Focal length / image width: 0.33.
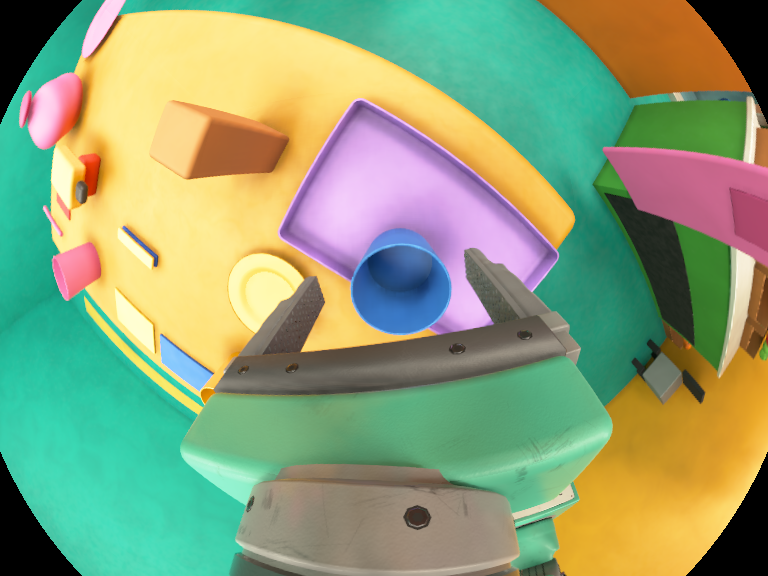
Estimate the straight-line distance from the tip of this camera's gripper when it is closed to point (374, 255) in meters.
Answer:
0.111

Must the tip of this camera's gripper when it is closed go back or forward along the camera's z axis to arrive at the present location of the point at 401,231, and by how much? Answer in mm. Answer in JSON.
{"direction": "forward", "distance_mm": 75}

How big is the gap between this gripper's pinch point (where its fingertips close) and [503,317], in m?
0.095

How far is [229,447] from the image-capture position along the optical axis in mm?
45

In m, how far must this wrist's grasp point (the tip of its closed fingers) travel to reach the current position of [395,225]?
0.119

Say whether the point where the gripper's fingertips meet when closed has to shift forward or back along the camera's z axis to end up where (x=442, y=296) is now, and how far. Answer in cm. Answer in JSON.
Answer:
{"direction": "forward", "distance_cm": 5.3}

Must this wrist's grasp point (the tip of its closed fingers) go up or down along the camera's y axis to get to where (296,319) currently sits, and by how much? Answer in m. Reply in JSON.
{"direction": "down", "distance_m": 0.027}

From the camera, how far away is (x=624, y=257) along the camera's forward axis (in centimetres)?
102.6

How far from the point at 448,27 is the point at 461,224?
1133mm

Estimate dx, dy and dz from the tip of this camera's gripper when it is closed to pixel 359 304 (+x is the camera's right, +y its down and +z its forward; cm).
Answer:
(-2.9, 2.4, 5.2)

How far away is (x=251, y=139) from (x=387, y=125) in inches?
5.66

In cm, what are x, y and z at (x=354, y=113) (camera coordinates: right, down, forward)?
(-3.2, -19.0, 22.7)

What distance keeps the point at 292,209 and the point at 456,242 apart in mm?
195

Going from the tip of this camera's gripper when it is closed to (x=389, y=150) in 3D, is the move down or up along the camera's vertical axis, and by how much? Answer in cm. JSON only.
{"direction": "up", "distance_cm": 14.3}

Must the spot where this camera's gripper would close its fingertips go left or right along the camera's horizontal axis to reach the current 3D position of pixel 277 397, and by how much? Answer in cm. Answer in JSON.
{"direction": "left", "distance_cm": 3.5}

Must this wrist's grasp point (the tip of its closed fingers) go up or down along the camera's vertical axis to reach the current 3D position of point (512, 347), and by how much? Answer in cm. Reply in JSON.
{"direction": "down", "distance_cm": 2.4}

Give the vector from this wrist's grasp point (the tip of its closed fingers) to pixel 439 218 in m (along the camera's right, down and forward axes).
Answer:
(0.059, -0.072, 0.093)

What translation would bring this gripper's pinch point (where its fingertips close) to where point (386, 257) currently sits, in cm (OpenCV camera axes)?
(-0.3, -2.7, 10.6)

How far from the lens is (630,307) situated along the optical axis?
1.164m

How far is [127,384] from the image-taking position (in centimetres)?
164.7
